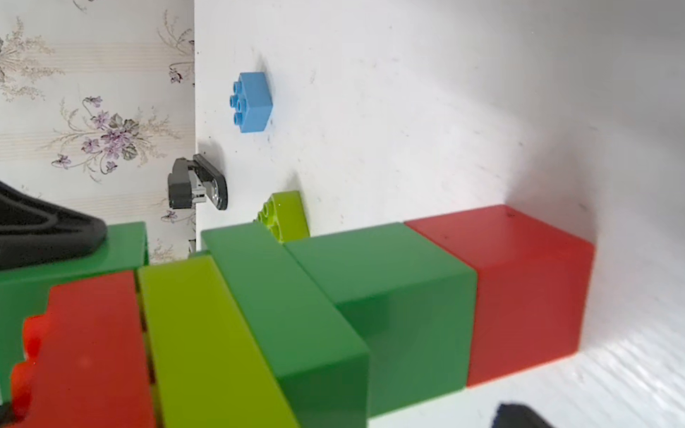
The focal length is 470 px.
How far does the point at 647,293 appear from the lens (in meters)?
0.132

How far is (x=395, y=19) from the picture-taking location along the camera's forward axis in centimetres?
19.9

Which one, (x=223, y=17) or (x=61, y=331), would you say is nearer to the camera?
(x=61, y=331)

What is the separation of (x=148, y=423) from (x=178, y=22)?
64.5 cm

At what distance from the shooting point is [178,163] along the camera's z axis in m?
0.570

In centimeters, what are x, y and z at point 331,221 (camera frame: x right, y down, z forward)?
(-0.8, 0.3, 27.5)

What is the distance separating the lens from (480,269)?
123 mm

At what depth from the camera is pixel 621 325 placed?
13.9 centimetres

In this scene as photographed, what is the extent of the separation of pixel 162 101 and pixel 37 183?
8.42 inches

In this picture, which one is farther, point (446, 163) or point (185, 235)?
point (185, 235)

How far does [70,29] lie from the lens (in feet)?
1.815

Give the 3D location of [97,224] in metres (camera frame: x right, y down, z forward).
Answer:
(-0.071, 0.003, 0.128)

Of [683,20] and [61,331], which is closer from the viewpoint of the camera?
[61,331]

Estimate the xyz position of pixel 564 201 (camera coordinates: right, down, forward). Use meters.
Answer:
(0.060, -0.004, 0.146)

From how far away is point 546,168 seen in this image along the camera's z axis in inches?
5.89

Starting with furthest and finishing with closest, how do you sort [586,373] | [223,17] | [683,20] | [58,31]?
[58,31] → [223,17] → [586,373] → [683,20]

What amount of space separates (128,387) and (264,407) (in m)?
0.022

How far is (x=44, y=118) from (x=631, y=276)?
67.4cm

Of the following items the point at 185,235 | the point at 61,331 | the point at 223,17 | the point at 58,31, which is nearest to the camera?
the point at 61,331

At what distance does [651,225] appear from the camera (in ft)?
0.420

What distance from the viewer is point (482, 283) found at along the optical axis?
0.408ft

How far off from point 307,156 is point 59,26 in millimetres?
471

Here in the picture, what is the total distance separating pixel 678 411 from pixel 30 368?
0.142m
